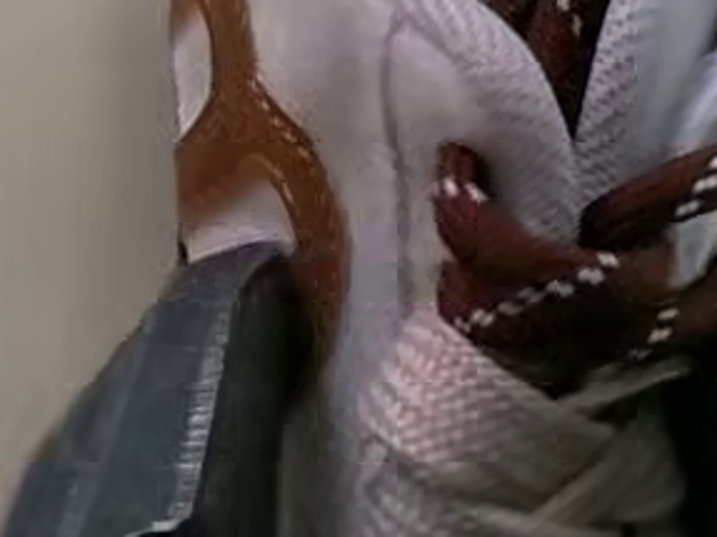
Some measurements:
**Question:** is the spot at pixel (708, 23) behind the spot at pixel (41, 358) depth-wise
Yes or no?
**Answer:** no

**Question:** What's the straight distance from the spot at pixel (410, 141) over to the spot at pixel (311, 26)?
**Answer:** ~1.6 cm

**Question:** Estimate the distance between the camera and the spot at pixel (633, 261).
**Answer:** ~6.9 cm

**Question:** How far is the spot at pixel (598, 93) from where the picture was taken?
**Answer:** ~7.1 cm

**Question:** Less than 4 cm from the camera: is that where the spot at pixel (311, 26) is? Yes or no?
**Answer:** no

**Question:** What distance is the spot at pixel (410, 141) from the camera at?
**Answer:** ~7.5 cm

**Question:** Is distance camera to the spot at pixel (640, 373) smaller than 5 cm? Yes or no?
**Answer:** no

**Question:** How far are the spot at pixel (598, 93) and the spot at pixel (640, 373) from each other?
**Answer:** ~2.1 cm

